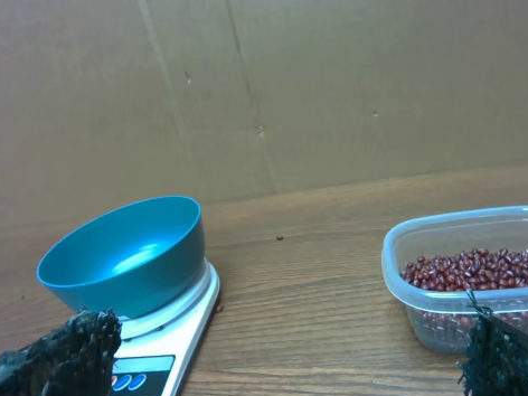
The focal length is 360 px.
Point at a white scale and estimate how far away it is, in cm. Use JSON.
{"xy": [161, 336], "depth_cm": 34.6}
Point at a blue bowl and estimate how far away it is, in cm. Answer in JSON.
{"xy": [139, 234], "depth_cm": 45.5}
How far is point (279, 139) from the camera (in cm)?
61.5
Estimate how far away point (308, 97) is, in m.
0.579
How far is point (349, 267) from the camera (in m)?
0.419
